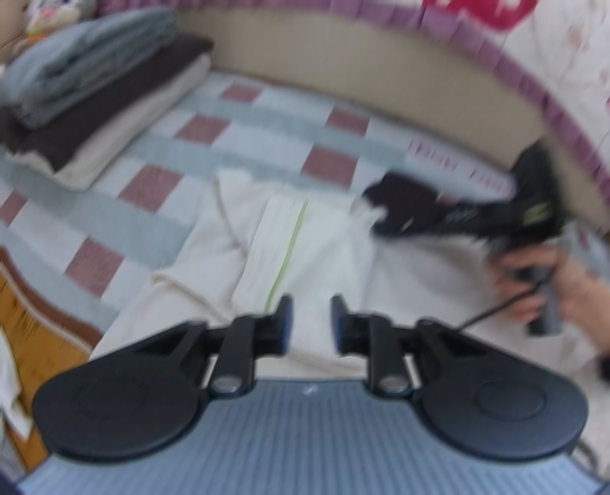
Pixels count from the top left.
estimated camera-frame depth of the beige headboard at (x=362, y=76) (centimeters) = 44.5
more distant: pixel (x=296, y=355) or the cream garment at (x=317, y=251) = cream garment at (x=317, y=251)
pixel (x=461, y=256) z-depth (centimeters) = 31.7
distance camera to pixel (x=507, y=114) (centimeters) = 39.8
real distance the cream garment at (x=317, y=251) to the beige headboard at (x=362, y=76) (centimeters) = 35.5
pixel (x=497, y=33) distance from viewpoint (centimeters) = 28.5
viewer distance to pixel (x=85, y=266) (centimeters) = 26.3
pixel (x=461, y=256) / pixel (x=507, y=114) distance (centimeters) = 32.5
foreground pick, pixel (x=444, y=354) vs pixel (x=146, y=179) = pixel (x=444, y=354)
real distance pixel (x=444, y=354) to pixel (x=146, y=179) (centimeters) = 40.3
